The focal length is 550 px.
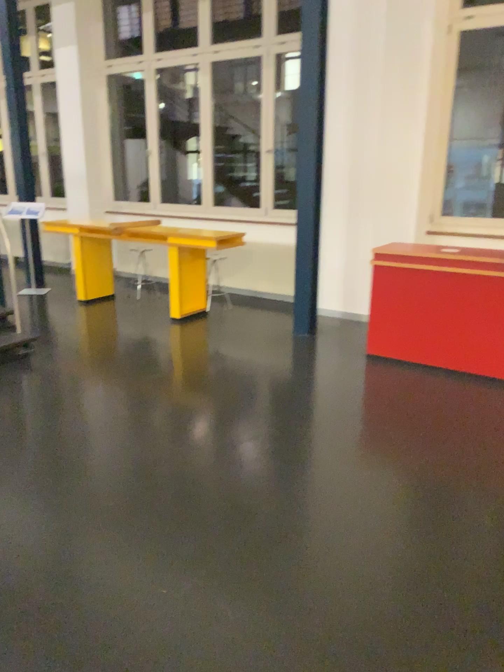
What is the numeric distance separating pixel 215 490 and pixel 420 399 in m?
1.69

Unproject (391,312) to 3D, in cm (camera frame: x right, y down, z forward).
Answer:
(110, -13, 436)

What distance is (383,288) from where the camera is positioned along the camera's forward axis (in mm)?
4355

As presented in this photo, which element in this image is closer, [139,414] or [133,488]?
[133,488]

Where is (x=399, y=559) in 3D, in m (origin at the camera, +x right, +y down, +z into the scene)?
(0.58, 0.90, 2.15)

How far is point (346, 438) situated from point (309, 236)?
7.57 ft

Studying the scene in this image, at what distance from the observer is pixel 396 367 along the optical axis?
426 centimetres

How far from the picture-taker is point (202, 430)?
3.20m

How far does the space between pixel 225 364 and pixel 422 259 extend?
1675mm

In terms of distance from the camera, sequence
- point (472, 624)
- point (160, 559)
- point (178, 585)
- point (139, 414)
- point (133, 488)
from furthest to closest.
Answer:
1. point (139, 414)
2. point (133, 488)
3. point (160, 559)
4. point (178, 585)
5. point (472, 624)

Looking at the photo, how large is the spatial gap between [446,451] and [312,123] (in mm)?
3022

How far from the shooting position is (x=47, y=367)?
13.8 ft

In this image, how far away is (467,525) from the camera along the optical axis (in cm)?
237

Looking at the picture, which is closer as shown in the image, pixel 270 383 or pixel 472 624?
pixel 472 624

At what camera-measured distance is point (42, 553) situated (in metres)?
2.16

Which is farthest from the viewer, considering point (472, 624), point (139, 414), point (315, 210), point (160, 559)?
point (315, 210)

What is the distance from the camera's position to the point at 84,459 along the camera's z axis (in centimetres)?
288

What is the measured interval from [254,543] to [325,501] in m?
0.44

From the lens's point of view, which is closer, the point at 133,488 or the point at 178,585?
the point at 178,585

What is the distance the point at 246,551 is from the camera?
2.19 metres

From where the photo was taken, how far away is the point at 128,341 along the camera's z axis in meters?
4.82

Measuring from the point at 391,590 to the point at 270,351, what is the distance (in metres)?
2.67

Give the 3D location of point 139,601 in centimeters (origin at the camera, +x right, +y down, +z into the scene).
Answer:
(-39, 95, 193)
